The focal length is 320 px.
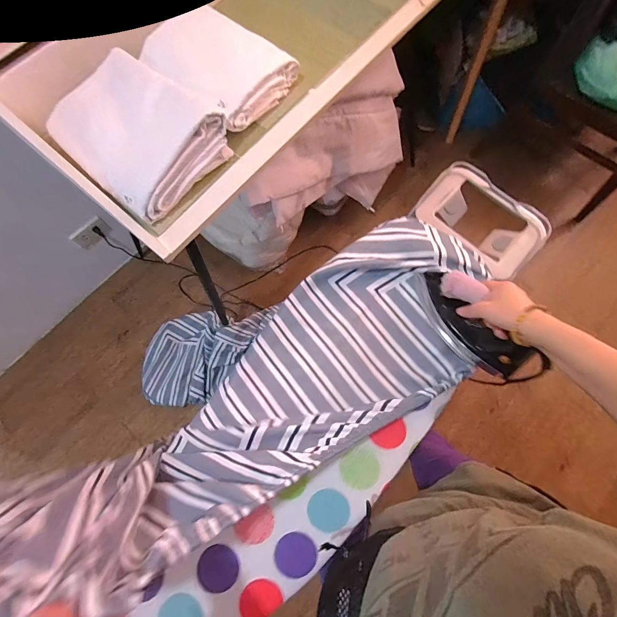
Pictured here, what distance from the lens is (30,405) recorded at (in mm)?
1195

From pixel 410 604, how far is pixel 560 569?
0.379 feet

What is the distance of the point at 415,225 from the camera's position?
658 millimetres

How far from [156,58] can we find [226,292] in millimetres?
850

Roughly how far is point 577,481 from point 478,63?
5.099 feet

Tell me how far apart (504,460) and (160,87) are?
1472 mm

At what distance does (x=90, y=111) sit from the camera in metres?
0.553

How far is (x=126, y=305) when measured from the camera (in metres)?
1.313

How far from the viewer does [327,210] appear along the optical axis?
4.278ft

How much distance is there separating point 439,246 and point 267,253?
75.8cm

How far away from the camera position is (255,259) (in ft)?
4.151

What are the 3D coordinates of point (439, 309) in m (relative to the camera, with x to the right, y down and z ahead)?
(0.226, 0.001, 0.553)

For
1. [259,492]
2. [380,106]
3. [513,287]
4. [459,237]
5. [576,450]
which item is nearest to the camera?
[259,492]

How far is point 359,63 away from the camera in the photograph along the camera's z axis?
2.343ft

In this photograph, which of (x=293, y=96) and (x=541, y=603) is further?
(x=293, y=96)

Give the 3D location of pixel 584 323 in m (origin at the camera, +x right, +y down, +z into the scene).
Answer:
(1.224, 0.065, 1.415)

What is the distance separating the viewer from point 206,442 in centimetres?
51.1

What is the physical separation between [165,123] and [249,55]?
0.224 meters

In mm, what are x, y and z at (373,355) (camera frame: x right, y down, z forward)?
(118, 85, 574)

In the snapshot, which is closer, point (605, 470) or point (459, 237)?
point (459, 237)

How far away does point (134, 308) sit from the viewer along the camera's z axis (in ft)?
4.317

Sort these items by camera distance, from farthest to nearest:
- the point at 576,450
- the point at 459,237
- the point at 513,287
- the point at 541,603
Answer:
the point at 576,450
the point at 459,237
the point at 513,287
the point at 541,603

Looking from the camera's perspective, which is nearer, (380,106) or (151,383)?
(380,106)
